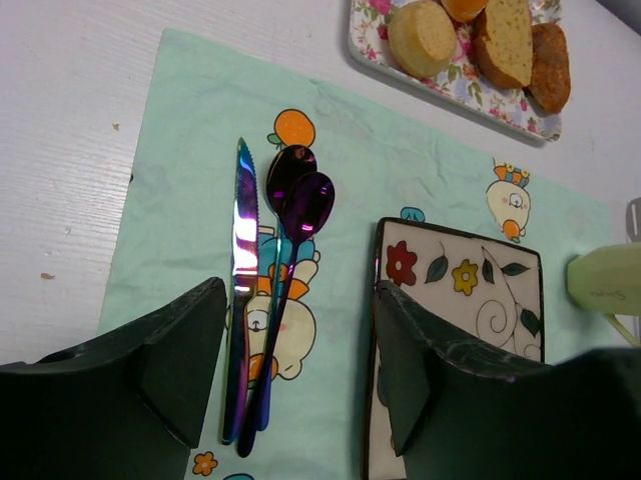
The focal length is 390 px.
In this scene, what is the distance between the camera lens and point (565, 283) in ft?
1.498

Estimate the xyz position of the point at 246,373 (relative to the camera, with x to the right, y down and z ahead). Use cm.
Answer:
(-4.7, 9.1, 27.6)

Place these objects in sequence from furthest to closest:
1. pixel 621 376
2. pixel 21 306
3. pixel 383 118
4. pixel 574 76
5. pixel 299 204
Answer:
pixel 574 76
pixel 383 118
pixel 299 204
pixel 21 306
pixel 621 376

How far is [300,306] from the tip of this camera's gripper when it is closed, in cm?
15.6

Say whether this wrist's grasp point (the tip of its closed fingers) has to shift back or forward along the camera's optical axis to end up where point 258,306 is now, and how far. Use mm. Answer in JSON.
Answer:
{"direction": "forward", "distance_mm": 139}

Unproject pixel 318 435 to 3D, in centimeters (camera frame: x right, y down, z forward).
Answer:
(0.5, 14.6, 29.8)

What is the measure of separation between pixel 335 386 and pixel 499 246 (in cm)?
21.3

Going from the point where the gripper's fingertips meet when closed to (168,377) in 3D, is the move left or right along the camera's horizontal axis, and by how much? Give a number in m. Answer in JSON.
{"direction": "left", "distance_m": 0.028}

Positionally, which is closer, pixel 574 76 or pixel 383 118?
pixel 383 118

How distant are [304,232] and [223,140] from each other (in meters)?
0.090

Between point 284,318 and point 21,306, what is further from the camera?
point 284,318

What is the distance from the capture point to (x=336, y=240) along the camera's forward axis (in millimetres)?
322

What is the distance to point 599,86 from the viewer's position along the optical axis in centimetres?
54.2

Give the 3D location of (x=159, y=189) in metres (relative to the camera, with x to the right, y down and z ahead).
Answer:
(-0.104, -0.037, 0.265)

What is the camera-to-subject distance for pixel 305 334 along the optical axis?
11.89 inches

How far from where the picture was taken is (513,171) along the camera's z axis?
17.09 inches

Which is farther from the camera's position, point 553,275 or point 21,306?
point 553,275

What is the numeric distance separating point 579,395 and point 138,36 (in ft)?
1.039

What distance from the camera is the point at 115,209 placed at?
252mm

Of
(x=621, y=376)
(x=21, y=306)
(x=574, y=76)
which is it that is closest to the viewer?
(x=621, y=376)

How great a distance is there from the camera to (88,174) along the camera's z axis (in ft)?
0.810

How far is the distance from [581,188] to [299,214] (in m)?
0.409

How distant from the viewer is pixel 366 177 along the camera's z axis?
342 millimetres

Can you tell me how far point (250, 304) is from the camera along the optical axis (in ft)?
0.937

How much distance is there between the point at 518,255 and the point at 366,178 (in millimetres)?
185

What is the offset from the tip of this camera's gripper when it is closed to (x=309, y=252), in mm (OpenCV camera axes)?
(3, -10, 161)

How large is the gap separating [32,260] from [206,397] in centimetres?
17.4
